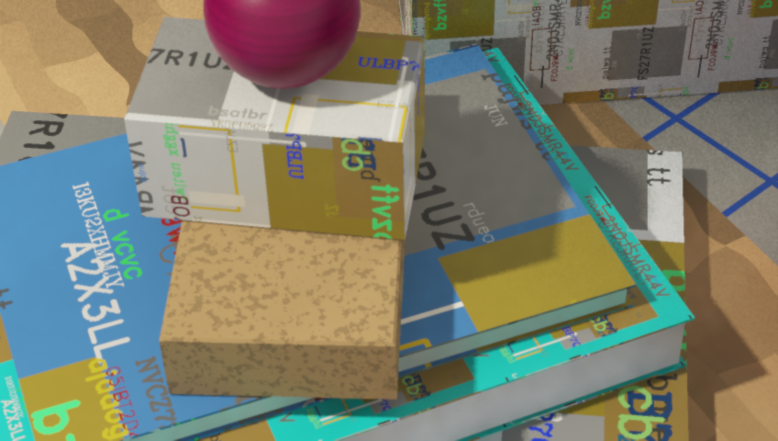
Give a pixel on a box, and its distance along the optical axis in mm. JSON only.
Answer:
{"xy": [279, 138], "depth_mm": 433}

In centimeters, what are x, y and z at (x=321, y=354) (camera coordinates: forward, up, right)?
(43.2, -3.6, -1.8)

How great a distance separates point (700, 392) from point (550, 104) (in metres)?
0.145

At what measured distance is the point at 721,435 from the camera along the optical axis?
493 mm

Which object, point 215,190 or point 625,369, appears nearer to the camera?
point 215,190

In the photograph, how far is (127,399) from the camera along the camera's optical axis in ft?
1.468

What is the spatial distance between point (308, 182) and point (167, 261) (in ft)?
0.215

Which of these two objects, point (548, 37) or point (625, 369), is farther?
point (548, 37)

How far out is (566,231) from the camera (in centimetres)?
49.0

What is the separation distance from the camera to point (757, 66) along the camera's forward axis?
1.962 ft

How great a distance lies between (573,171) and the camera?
1.718 feet

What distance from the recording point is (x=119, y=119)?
581 mm

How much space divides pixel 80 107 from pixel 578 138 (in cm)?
19.0

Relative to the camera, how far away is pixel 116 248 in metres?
0.489

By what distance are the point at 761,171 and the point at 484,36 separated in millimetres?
111

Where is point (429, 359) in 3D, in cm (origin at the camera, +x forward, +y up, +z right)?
(46.6, -4.1, 1.2)

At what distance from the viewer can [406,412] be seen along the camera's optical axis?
0.455 metres

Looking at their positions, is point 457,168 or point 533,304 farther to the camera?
point 457,168
